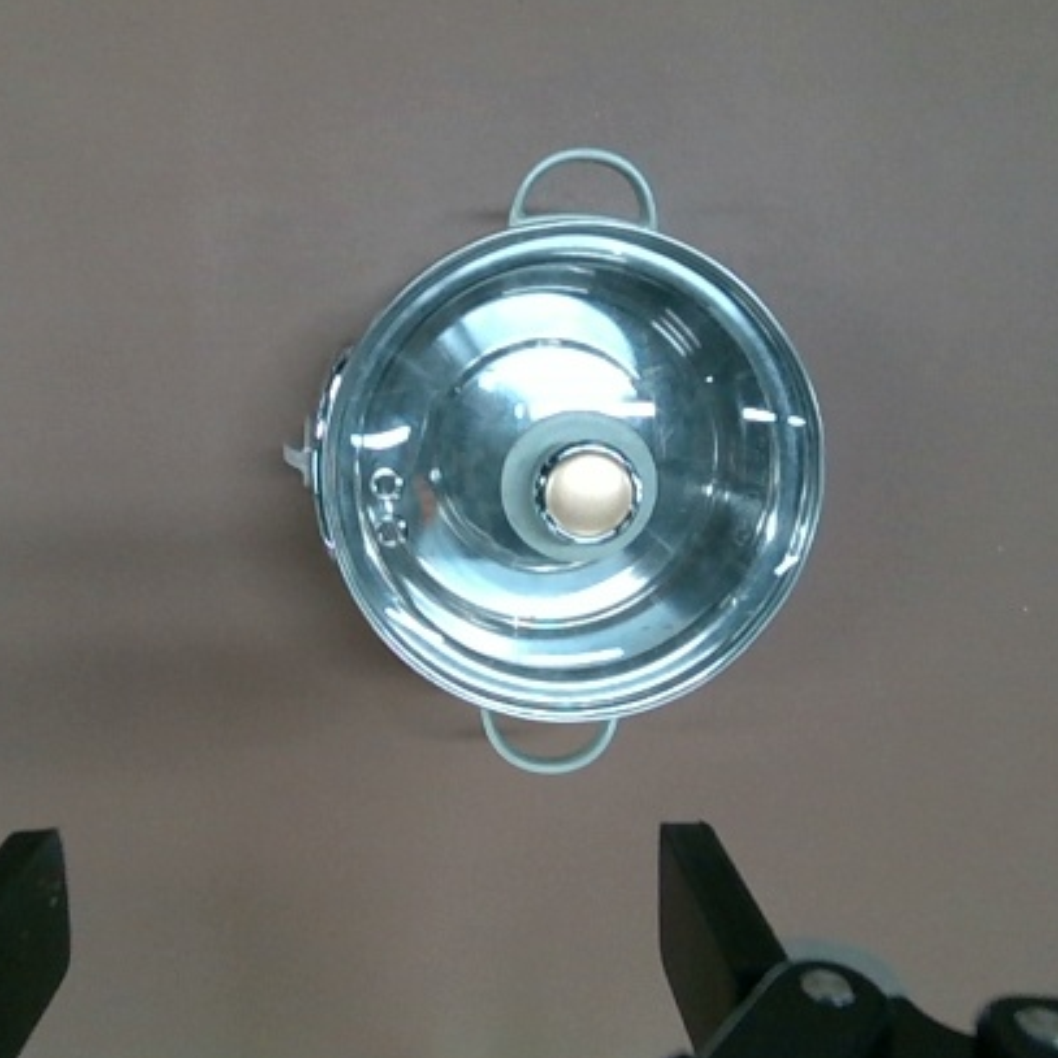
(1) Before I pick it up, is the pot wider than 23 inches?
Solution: no
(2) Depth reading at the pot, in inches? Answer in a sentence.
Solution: Its depth is about 16.8 inches.
